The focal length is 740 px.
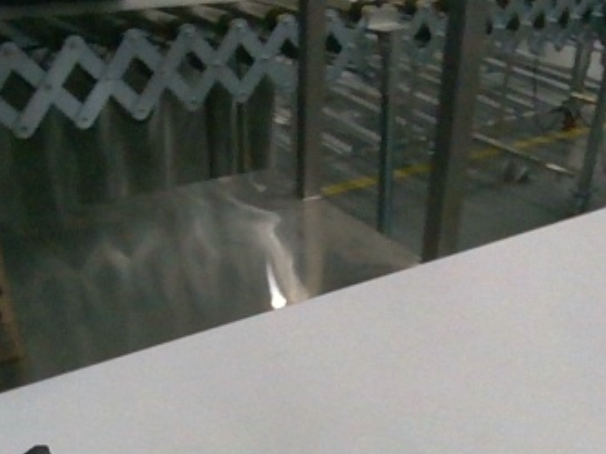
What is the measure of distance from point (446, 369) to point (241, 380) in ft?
0.474

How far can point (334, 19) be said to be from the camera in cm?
156.8

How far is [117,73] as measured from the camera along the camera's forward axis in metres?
1.381

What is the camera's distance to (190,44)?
1478mm

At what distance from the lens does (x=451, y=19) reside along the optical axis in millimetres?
1011

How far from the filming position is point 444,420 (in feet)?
1.521

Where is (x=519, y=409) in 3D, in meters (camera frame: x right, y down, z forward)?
(0.143, 0.121, 0.476)

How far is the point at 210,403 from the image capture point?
0.472m

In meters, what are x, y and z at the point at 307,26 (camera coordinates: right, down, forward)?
(0.008, -0.341, 1.304)

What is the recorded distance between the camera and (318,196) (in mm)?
1453

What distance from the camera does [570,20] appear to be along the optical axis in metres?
2.212

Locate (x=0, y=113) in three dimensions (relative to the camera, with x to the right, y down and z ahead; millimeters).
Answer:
(-510, -189, 1273)

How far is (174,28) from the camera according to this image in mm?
1469

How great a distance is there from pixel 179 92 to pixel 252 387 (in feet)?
3.551
